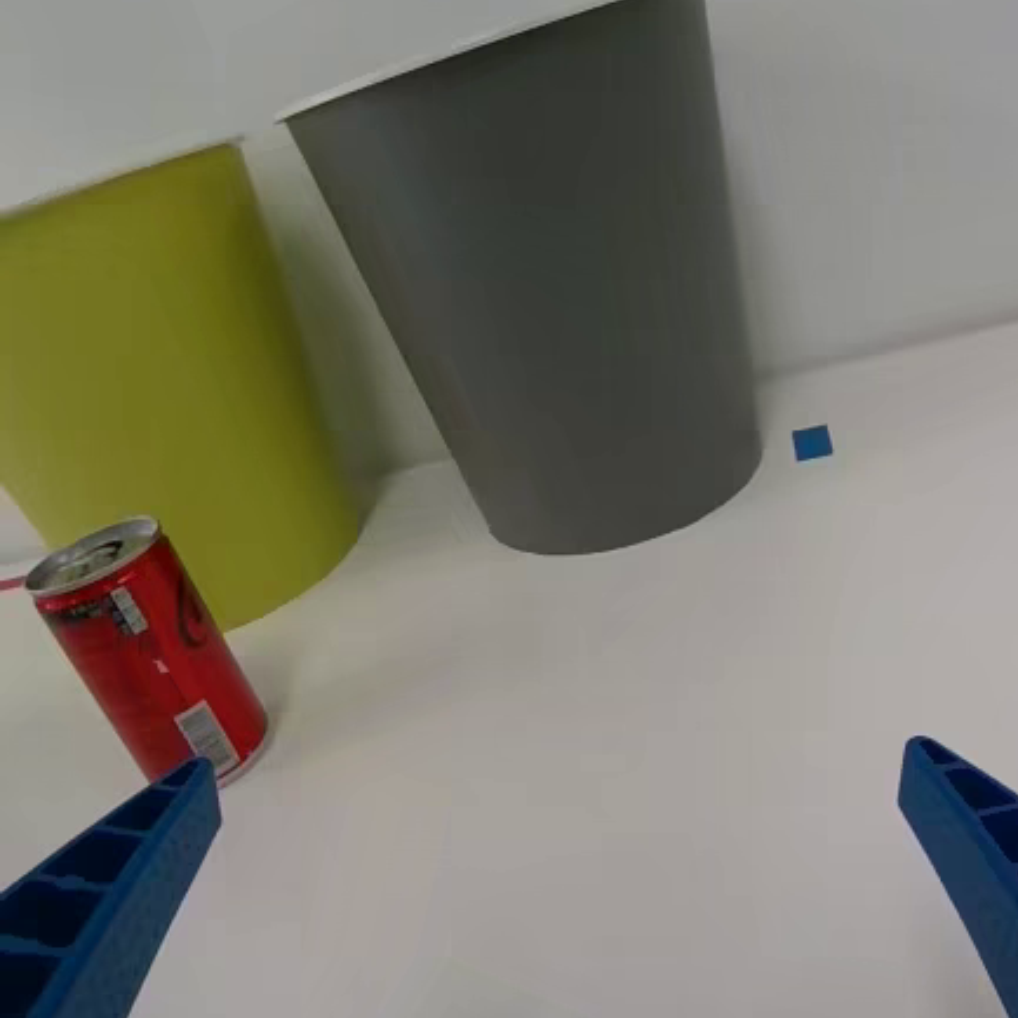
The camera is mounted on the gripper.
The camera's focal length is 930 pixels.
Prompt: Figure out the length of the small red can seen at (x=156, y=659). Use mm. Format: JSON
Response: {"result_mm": 113}

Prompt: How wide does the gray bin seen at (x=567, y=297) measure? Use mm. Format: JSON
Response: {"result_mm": 168}

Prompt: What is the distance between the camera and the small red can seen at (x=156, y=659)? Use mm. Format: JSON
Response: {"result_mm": 342}

